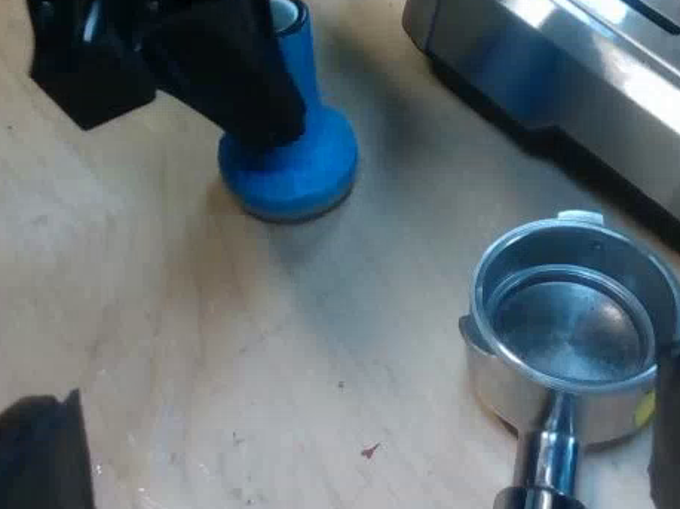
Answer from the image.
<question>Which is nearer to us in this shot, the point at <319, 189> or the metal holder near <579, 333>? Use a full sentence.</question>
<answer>Between the point at <319, 189> and the metal holder near <579, 333>, the lens is nearest to the metal holder near <579, 333>.</answer>
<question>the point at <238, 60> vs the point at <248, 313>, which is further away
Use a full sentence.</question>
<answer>Of the point at <238, 60> and the point at <248, 313>, the more remote from the camera is the point at <248, 313>.</answer>
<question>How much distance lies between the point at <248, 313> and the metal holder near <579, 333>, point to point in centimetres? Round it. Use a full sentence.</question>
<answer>The point at <248, 313> and the metal holder near <579, 333> are 11 cm apart.</answer>
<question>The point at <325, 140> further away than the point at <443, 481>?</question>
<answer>yes</answer>
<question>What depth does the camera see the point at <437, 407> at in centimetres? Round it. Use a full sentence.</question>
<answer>Measured from the camera, the point at <437, 407> is 28 cm away.</answer>
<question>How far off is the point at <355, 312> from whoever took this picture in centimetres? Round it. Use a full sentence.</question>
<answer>In this image, the depth of the point at <355, 312> is roughly 30 cm.</answer>
